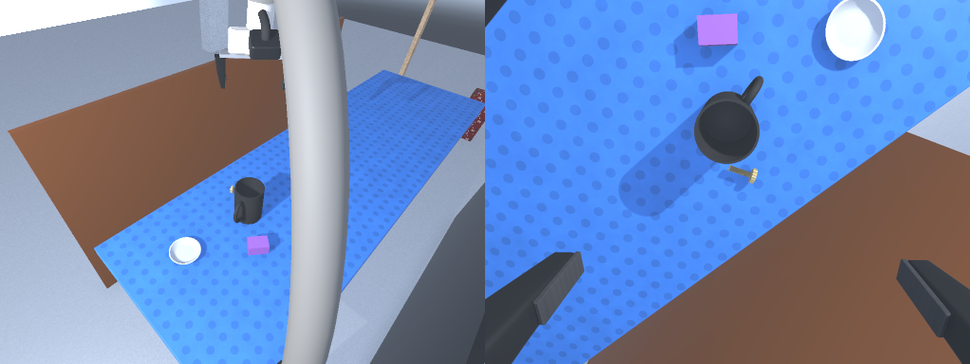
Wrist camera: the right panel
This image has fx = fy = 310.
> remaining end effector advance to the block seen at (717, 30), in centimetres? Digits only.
36.1
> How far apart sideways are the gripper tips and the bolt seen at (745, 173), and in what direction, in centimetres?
1.0 to the right
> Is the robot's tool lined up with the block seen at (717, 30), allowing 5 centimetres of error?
no
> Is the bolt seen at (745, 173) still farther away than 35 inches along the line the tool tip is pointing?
no
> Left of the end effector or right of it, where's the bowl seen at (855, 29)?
right
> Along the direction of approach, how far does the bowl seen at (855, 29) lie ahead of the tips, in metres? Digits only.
0.392
